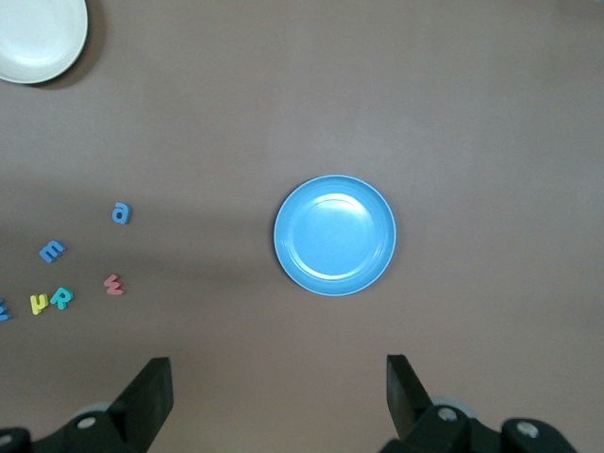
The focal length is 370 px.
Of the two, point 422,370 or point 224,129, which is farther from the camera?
point 422,370

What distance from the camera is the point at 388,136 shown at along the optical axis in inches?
23.39

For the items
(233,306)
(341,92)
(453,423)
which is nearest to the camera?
(453,423)

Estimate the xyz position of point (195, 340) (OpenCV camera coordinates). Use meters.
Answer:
(-0.187, 0.194, 0.631)

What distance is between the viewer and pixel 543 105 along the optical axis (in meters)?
0.59

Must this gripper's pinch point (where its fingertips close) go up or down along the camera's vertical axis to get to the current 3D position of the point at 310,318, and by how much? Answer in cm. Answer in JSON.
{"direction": "down", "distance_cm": 9.6}

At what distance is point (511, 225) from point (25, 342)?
85.6 cm

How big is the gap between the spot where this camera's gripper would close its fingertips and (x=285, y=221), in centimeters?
43.9

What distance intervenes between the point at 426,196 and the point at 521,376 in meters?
0.37

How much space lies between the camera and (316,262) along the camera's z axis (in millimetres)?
613

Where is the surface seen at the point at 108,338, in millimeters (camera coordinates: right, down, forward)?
(-340, 191, 628)

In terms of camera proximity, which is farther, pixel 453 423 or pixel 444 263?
pixel 444 263

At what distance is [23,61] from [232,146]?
0.35 metres

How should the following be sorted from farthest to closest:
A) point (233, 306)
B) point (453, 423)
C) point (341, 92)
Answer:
point (233, 306)
point (341, 92)
point (453, 423)

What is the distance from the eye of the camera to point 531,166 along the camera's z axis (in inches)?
23.69

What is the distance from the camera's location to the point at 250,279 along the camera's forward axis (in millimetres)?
619

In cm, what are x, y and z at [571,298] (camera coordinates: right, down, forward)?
(46.6, 12.3, 63.0)

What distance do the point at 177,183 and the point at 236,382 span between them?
359 millimetres

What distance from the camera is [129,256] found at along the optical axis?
611 mm

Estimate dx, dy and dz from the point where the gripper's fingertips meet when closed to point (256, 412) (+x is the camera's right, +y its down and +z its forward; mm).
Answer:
(-75, 271, 485)

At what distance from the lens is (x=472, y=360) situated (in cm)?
64.1

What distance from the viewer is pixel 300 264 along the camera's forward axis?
611mm

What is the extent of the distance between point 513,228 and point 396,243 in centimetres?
20.1

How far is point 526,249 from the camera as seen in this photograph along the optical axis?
618mm

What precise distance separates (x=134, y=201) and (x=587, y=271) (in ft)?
2.55

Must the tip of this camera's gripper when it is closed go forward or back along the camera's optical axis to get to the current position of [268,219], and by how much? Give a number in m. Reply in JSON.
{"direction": "forward", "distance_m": 0.444}

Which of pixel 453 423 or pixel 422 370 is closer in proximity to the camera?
pixel 453 423
